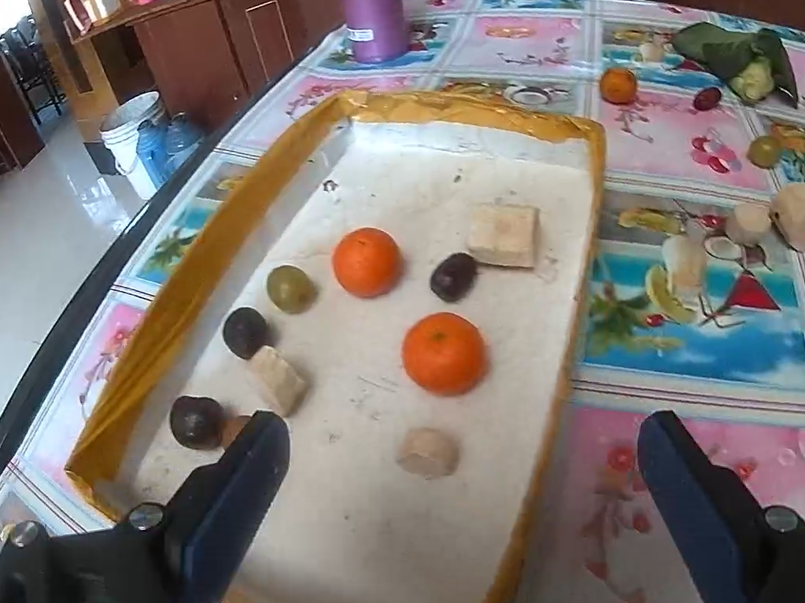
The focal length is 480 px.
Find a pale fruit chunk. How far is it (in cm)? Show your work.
Pixel: (501, 233)
Edge pixels: (469, 233), (535, 237)
Apparent size = √((535 − 469)² + (237 − 233)²) = 66 px
Actual size ≈ 3.3 cm
Distance from the camera = focal length × actual size ÷ apparent size = 480 × 3.3 ÷ 66 = 24.0 cm
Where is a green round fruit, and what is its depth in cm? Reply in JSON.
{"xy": [292, 289], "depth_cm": 23.6}
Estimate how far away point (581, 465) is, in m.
0.183
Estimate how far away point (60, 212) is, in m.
1.802
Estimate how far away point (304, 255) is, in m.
0.272
